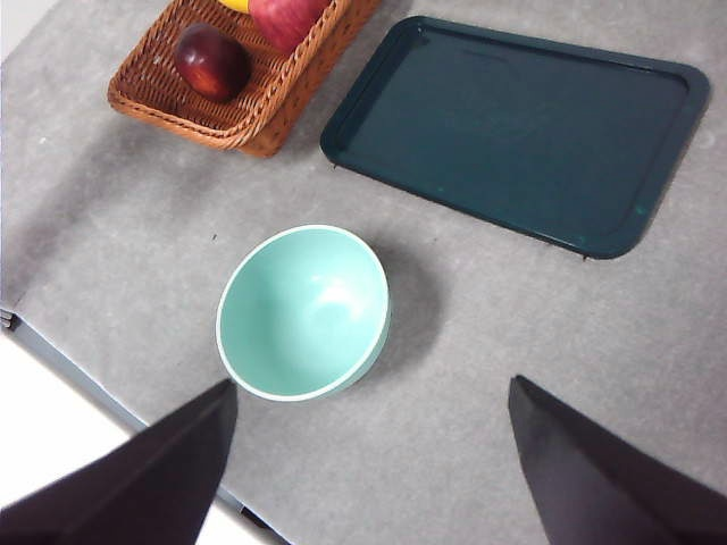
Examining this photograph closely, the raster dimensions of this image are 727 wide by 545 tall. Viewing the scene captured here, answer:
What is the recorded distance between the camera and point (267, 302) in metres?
0.36

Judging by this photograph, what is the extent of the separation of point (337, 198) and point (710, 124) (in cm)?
27.4

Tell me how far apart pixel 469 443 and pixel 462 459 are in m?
0.01

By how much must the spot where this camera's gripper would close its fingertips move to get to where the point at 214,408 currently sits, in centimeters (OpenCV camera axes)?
(-3.4, -0.1, -1.7)

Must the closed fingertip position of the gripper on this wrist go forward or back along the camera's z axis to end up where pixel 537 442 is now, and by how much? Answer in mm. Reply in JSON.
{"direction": "back", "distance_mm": 20}

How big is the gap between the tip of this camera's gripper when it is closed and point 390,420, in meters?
0.23

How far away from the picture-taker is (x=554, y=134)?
1.255ft

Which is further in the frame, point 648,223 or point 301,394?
point 648,223

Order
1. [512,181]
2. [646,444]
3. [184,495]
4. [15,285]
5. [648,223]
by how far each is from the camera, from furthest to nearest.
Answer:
1. [15,285]
2. [512,181]
3. [648,223]
4. [646,444]
5. [184,495]

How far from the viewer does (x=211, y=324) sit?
414mm

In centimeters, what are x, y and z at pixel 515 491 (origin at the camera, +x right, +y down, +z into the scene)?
(8.3, 12.8, 29.9)

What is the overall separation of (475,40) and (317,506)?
0.39 meters

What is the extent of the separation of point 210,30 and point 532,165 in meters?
0.31

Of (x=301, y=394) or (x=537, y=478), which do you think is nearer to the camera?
(x=537, y=478)

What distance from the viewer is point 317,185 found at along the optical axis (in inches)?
17.24

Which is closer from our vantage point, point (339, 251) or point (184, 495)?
point (184, 495)

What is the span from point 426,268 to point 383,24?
10.36 inches

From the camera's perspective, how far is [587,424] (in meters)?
0.10

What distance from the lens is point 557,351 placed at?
32.4 centimetres

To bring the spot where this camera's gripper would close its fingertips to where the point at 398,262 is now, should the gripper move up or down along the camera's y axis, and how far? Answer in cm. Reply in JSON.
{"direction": "up", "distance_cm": 3.6}

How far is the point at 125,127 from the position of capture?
0.55 m

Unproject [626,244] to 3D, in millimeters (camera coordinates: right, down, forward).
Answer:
(163, -17, 331)

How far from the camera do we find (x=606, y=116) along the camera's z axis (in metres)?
0.38

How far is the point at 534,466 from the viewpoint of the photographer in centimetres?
10.7

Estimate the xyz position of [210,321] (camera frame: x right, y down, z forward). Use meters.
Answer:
(-0.131, 0.041, 0.415)

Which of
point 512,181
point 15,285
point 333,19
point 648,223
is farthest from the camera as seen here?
point 15,285

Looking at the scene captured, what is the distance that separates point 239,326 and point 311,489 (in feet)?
0.38
